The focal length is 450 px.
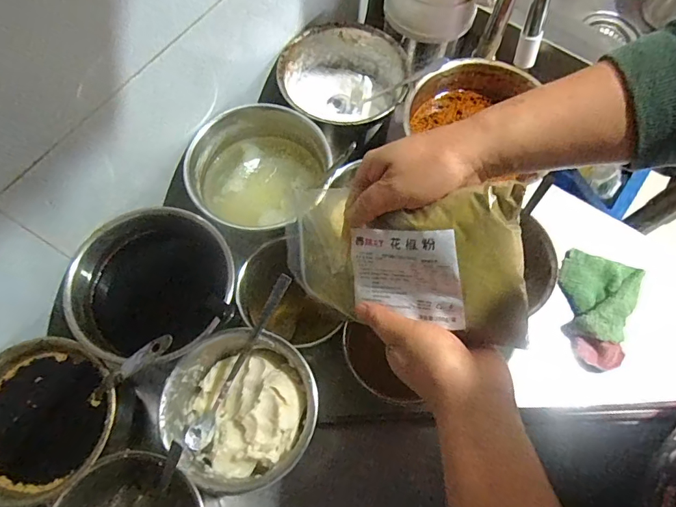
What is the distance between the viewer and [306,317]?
0.536 m

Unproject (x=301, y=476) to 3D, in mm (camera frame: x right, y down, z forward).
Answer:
(-40, 241, 480)

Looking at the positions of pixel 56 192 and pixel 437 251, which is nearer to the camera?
pixel 437 251

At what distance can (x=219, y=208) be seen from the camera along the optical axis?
51.9 centimetres

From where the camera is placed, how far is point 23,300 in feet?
1.392

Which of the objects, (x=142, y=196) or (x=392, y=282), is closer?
(x=392, y=282)

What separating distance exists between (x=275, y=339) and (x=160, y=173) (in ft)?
0.716

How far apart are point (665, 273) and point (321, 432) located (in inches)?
63.52

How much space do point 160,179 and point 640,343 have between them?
1766 millimetres

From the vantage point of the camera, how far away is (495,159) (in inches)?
12.97

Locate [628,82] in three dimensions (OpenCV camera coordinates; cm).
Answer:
(20.0, -11.7, 30.6)

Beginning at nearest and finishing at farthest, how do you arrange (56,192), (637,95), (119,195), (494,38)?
(637,95), (56,192), (119,195), (494,38)

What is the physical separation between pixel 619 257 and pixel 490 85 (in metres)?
1.393

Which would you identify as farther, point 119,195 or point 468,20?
point 468,20

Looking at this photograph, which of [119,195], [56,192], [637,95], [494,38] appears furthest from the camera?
[494,38]

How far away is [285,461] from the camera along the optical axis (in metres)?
0.399

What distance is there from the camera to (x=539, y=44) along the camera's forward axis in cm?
56.6

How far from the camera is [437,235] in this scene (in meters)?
0.328

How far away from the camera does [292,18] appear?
0.526m

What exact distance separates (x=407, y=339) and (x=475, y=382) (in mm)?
56

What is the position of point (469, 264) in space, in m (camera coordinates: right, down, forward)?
(0.096, 0.008, 0.325)

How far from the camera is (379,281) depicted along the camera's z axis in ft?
1.242

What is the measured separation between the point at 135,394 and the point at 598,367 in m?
0.522
